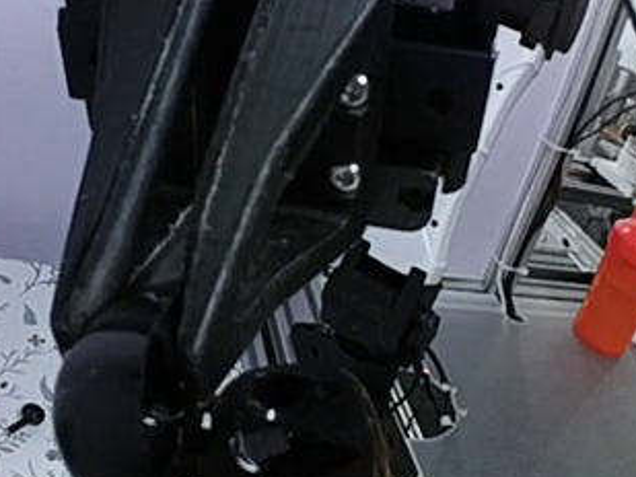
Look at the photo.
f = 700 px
(1) Using depth, how far is the point at [19, 210] from the point at [519, 48] (centimetres)? Tell me briefly.
Solution: About 50.3 cm apart.
(2) What distance is the point at [19, 210] from the camera at (centimetres)? Tell me briefly.
Solution: 67.2 cm from the camera.
(3) How far apart are the point at [93, 27] and the point at [75, 303] in real space, point to point (centimetres)? Tell me briefly.
Solution: I'd say 7.0 cm.
